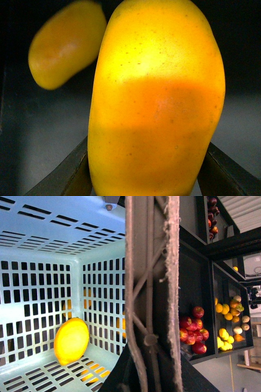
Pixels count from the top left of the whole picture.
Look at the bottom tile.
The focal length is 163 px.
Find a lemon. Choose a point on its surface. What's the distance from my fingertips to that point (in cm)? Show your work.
Where the fingertips would meet: at (144, 330), depth ~ 10.2 cm
Lemon: at (71, 341), depth ~ 30.4 cm
Ahead = object depth - fingertip depth = 30.4 - 10.2 = 20.2 cm
Right of the fingertips ~ -11.8 cm
Down from the fingertips ~ 6.3 cm
Straight-line distance = sqrt(ahead**2 + right**2 + down**2) = sqrt(20.2**2 + (-11.8)**2 + 6.3**2) = 24.2 cm
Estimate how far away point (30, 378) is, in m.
0.270
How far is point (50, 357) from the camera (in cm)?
30.9
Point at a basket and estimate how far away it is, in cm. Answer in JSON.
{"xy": [48, 233], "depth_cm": 20.0}
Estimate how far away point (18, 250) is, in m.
0.264
